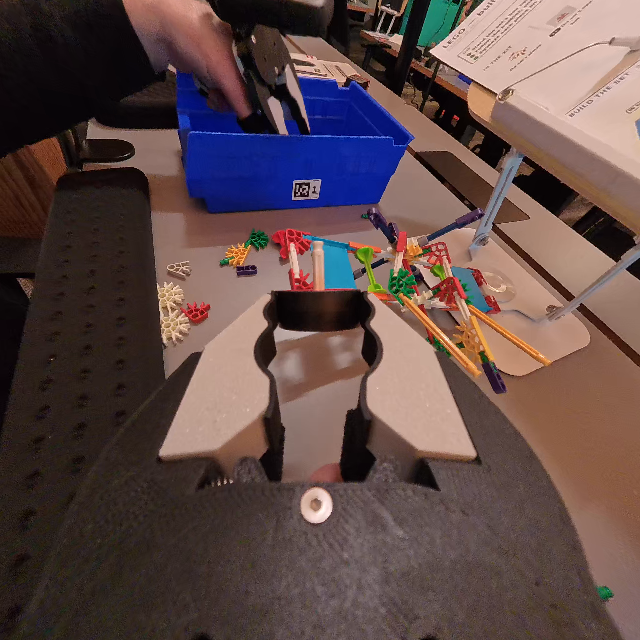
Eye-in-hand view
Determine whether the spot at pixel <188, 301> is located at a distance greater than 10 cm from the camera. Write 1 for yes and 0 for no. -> 1
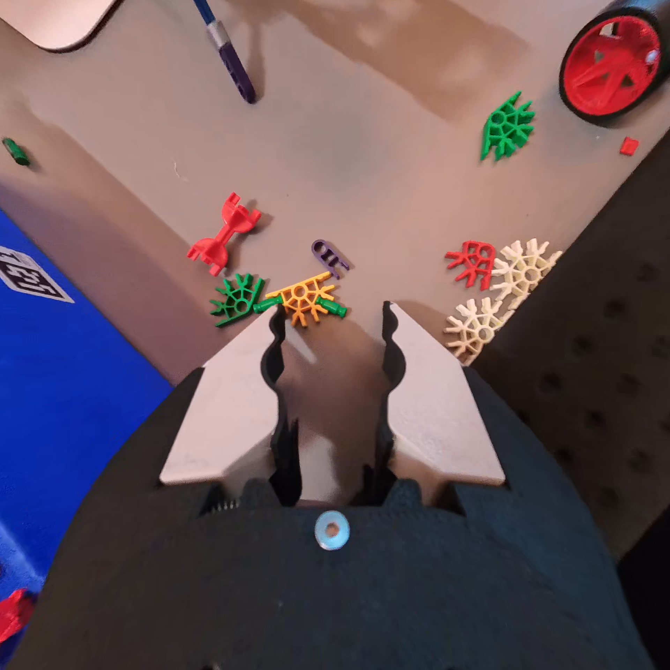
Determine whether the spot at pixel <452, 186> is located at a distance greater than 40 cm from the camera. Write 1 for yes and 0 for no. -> 0
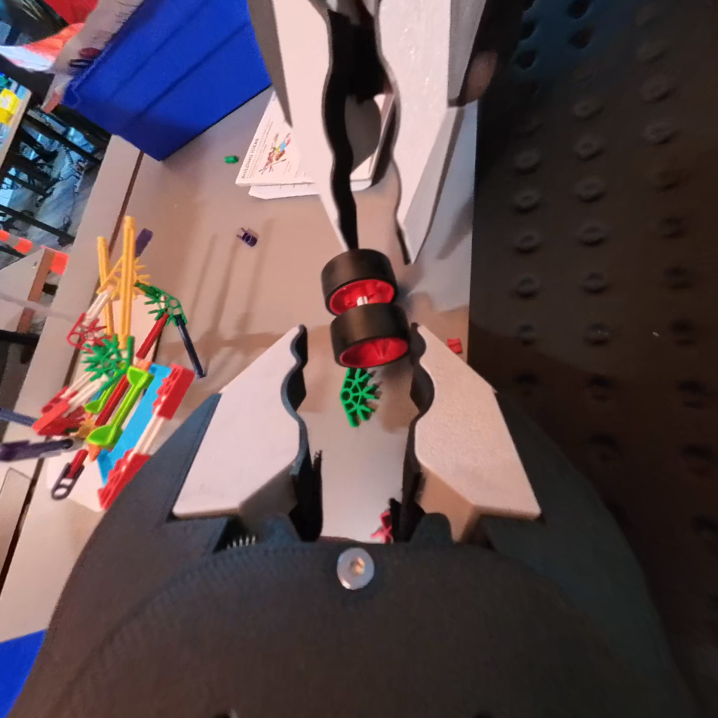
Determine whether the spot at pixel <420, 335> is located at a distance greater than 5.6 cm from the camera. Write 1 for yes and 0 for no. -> 1
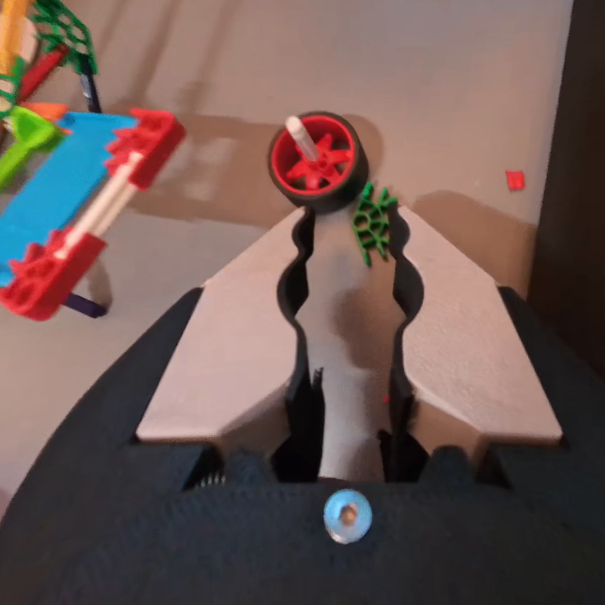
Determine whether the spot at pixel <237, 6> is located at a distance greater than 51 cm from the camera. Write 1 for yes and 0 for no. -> 0
